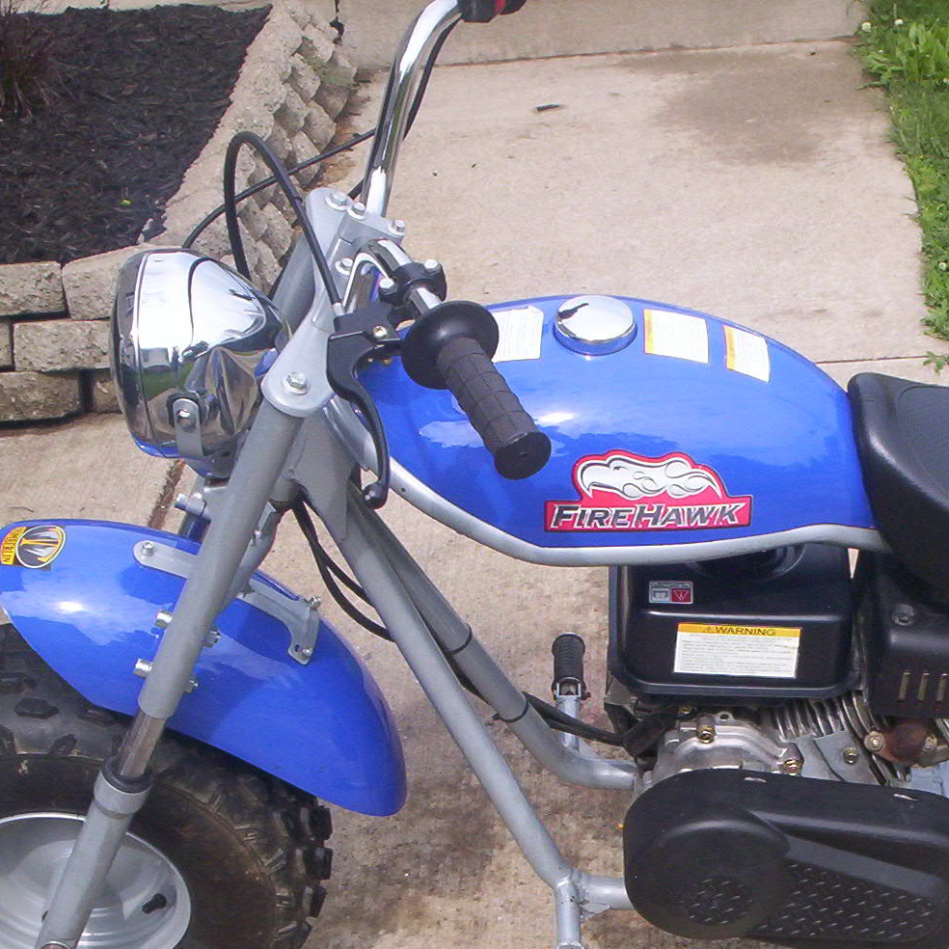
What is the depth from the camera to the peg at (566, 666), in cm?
231.6
